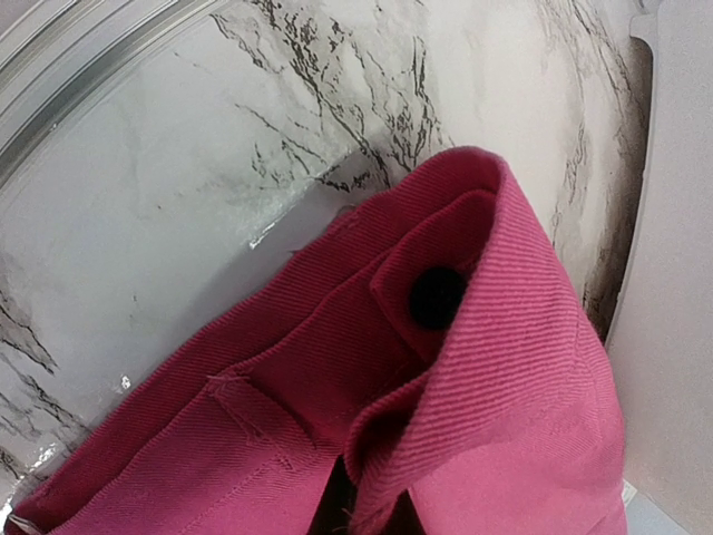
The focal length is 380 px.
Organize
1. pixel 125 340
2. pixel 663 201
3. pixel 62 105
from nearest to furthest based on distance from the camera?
pixel 62 105
pixel 125 340
pixel 663 201

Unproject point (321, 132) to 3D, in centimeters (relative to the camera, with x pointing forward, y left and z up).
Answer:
(10.4, 1.2, 4.2)

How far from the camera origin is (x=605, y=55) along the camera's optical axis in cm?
15.6

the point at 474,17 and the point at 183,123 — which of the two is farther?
the point at 474,17

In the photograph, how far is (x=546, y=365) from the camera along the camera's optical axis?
0.265ft

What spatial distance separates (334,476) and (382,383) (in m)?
0.041

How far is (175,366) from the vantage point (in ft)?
0.325

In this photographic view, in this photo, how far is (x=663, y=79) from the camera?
0.481 feet

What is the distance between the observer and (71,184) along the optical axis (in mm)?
76

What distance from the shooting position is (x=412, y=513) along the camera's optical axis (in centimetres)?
6.3

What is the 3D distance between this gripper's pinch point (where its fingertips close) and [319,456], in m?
0.027

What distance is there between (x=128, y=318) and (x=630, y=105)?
0.274m

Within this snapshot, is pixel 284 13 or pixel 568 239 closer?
pixel 284 13

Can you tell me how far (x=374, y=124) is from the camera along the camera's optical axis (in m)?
0.110

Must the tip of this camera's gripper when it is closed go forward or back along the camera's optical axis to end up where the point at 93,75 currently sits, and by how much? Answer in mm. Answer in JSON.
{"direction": "back", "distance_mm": 22}

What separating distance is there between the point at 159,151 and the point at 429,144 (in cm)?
8.5

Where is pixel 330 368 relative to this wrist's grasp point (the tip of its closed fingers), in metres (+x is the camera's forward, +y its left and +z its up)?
(0.016, 0.011, 0.025)

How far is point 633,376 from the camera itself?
167 mm

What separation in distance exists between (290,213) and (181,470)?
8.9 centimetres

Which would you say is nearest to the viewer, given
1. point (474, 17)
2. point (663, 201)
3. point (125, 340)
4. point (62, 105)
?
point (62, 105)

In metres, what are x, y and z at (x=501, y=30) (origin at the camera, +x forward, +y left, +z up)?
(0.122, -0.055, 0.098)

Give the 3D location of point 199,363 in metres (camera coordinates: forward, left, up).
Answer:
(0.101, 0.048, -0.026)

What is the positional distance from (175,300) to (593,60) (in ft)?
0.721

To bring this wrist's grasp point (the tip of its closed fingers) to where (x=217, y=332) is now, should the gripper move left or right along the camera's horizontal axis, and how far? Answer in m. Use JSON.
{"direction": "left", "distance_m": 0.043}

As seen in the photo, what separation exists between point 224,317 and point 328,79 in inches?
2.97

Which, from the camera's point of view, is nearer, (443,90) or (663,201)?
(443,90)

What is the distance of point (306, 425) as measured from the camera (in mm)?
113
